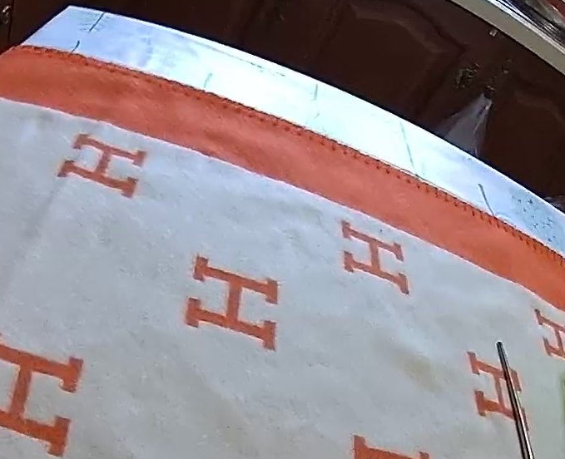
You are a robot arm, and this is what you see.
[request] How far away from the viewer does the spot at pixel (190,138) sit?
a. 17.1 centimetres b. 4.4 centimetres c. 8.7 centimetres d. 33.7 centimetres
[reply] d. 33.7 centimetres
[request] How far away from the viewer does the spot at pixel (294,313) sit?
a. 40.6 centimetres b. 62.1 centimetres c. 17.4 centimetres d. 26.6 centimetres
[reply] d. 26.6 centimetres
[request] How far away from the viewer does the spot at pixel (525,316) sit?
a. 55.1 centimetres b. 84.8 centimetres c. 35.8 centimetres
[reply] c. 35.8 centimetres
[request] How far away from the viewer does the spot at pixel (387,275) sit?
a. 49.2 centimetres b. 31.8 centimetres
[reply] b. 31.8 centimetres
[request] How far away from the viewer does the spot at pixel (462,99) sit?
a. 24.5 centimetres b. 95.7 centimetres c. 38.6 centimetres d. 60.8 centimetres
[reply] b. 95.7 centimetres
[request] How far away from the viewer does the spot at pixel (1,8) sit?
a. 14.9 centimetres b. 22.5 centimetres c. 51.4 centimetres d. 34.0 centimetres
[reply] c. 51.4 centimetres
